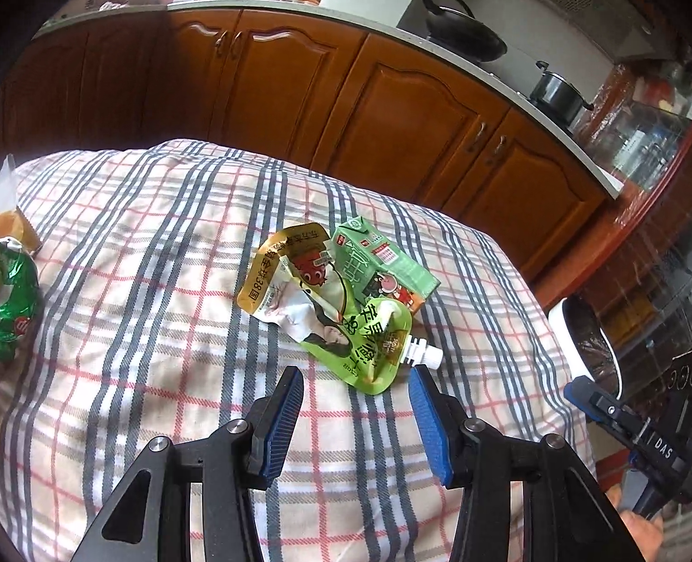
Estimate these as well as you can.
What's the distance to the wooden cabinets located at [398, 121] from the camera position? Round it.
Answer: 74 cm, roughly.
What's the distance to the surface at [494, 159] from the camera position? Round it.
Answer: 71 cm, roughly.
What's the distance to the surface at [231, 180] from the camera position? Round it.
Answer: 27 cm, roughly.
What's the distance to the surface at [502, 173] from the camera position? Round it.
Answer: 73 cm, roughly.
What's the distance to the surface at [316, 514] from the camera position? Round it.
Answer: 11 cm, roughly.
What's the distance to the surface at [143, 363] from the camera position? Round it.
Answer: 13 cm, roughly.
